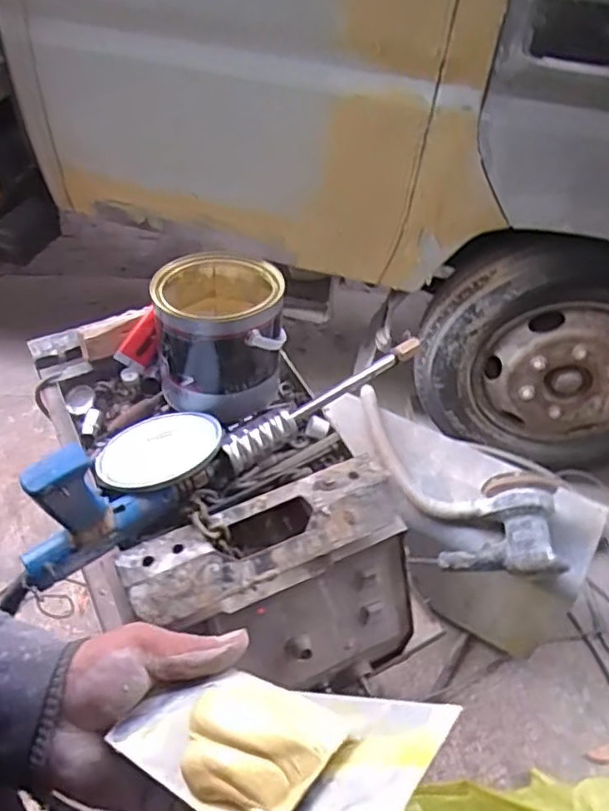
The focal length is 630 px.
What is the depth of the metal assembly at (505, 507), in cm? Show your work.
Edge pixels: (414, 501), (554, 502)
True size ≈ 27.2 cm
Apparent size = sqrt((554 - 414)^2 + (502 - 501)^2) = 140 px
Distance = focal length * true size / apparent size = 630 * 27.2 / 140 = 122.4 cm
